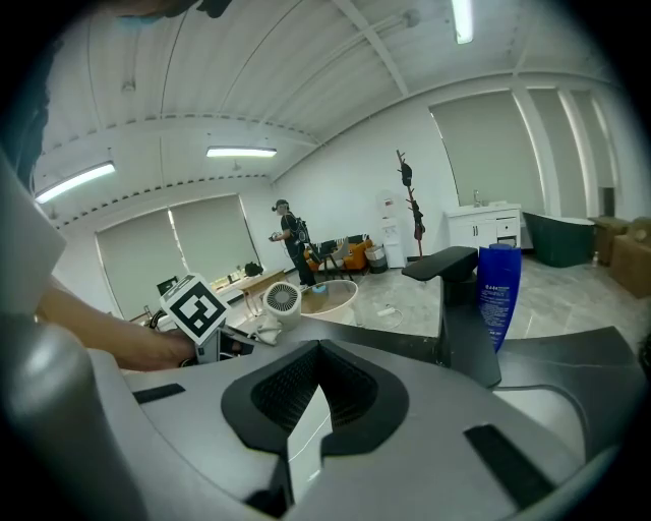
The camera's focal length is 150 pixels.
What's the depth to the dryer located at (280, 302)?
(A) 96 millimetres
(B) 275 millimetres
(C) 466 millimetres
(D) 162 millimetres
(B)

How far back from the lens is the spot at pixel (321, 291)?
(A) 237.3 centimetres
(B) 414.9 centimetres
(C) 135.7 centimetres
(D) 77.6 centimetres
(C)

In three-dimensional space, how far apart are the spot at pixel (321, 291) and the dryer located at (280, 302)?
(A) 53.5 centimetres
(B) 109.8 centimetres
(B)

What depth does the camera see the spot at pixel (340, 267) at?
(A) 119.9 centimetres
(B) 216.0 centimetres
(B)

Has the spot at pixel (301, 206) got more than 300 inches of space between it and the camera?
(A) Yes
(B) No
(B)

